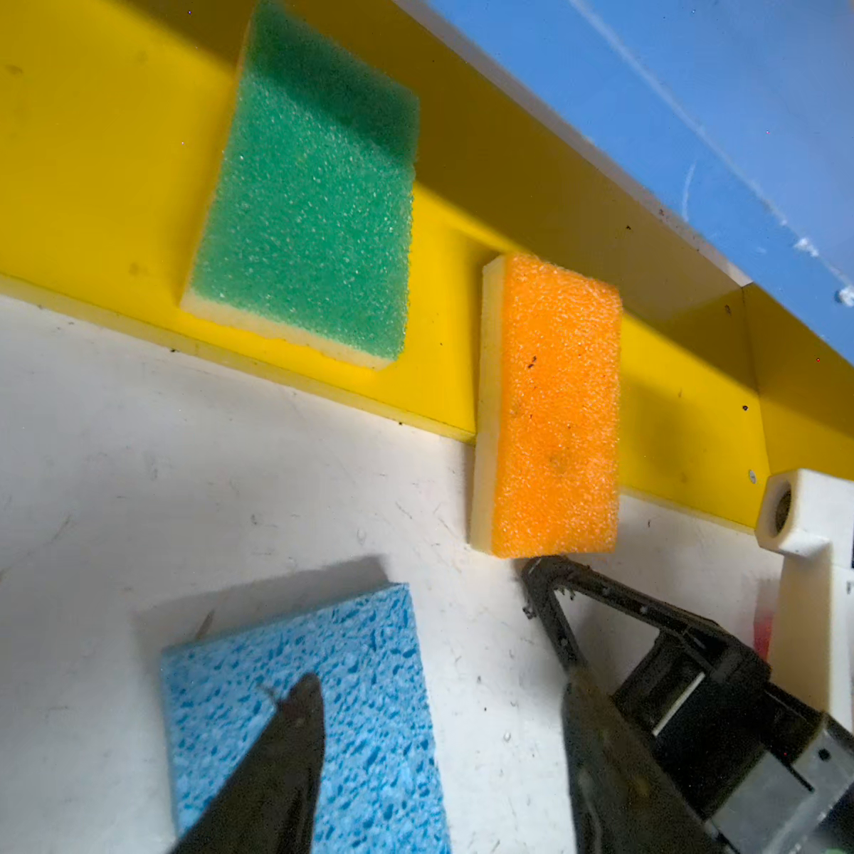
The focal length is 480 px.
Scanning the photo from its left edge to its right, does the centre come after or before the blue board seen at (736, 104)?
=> Before.
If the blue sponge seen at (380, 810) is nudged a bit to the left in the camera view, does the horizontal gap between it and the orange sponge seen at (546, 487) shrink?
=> No.
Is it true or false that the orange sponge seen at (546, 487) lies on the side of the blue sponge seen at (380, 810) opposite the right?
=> False.
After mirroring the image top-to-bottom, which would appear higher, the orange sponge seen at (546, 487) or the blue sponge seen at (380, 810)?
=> The blue sponge.
